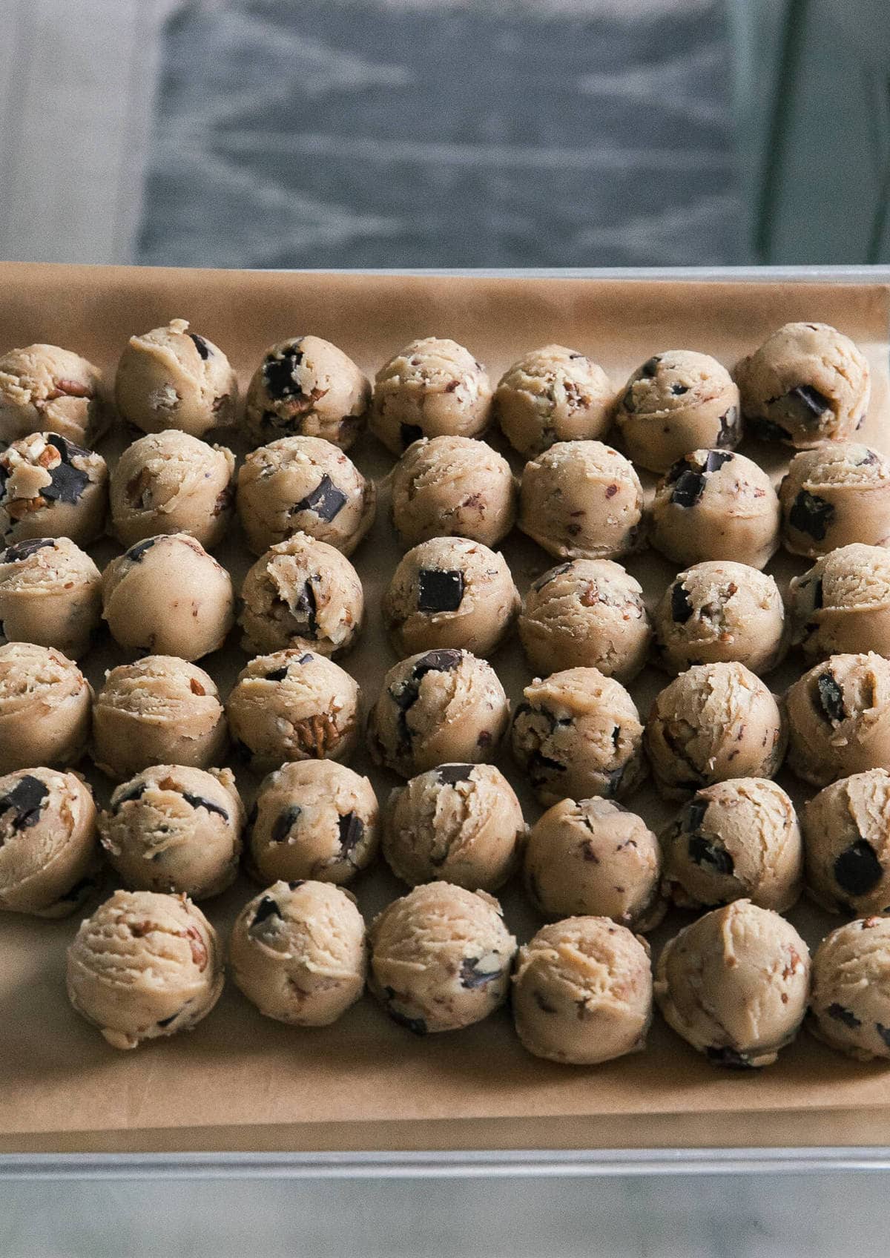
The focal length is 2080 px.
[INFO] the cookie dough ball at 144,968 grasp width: 4 cm
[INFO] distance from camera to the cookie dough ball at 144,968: 56 cm
